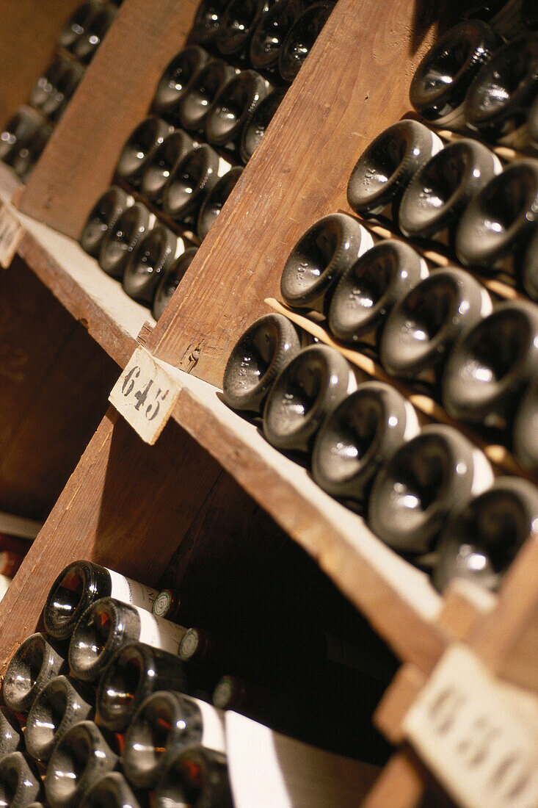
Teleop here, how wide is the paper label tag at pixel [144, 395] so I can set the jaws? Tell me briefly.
Just about 79 millimetres.
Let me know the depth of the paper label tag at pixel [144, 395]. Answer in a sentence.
That's 754 millimetres.
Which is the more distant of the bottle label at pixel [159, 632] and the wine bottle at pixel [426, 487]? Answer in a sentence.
The bottle label is further away.
